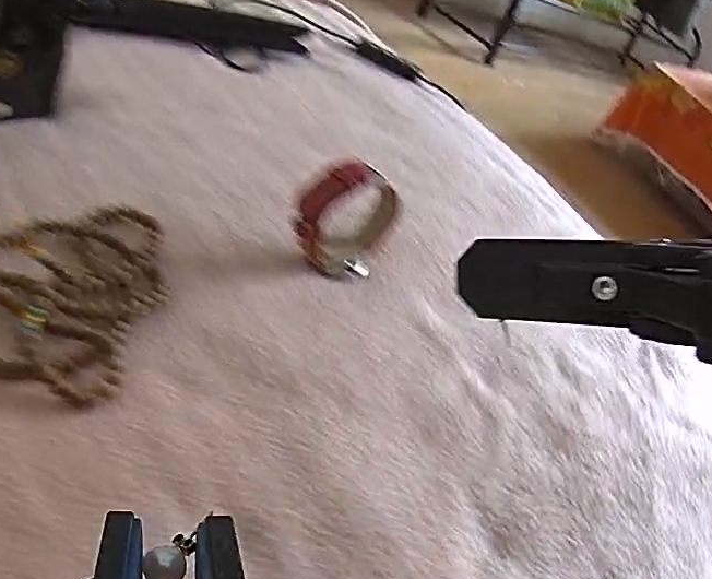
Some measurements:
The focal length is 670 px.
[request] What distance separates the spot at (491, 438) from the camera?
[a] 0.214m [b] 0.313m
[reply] b
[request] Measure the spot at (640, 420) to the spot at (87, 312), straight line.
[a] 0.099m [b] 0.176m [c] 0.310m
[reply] c
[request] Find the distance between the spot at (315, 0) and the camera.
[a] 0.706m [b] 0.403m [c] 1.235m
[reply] a
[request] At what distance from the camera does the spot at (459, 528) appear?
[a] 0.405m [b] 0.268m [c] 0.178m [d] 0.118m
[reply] b
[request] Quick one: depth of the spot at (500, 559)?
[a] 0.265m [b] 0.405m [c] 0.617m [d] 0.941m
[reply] a
